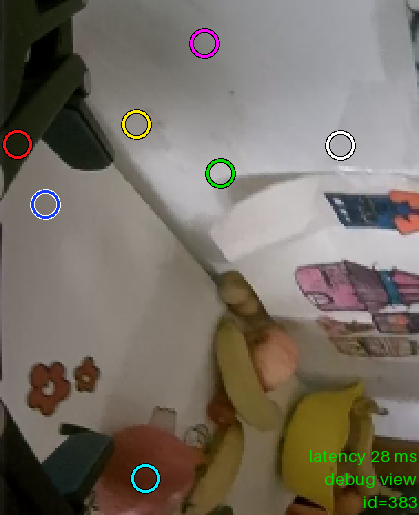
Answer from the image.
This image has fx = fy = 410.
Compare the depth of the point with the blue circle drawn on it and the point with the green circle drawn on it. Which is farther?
The point with the green circle drawn on it
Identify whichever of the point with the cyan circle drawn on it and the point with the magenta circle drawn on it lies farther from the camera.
The point with the cyan circle drawn on it
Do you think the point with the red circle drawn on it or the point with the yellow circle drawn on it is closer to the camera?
The point with the red circle drawn on it
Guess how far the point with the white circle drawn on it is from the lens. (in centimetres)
About 20.2 centimeters
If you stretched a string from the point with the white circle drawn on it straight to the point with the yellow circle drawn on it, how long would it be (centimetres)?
About 11.6 centimeters
